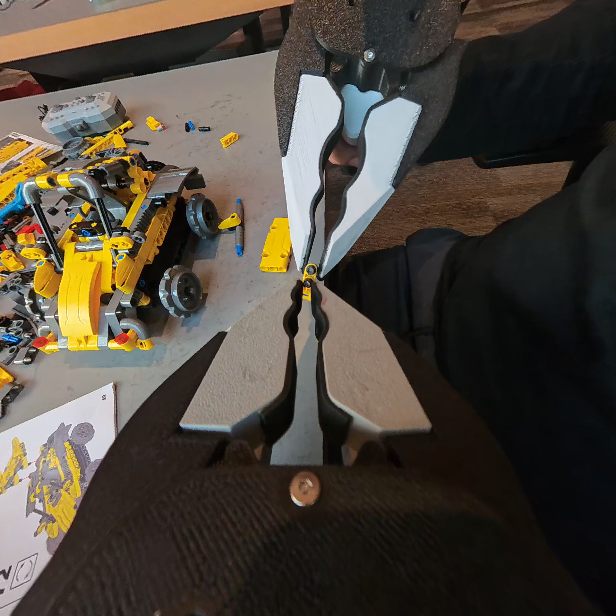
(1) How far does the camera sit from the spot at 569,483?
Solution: ~14.5 cm
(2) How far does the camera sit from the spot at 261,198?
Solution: ~26.9 cm
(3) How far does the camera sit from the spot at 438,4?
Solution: ~12.1 cm
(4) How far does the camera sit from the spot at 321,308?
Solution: ~10.8 cm
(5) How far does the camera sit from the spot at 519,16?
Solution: ~184.5 cm
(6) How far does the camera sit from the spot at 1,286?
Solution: ~25.1 cm
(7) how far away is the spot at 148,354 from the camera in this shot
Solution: ~20.0 cm
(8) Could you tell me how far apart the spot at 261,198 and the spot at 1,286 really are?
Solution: ~26.7 cm
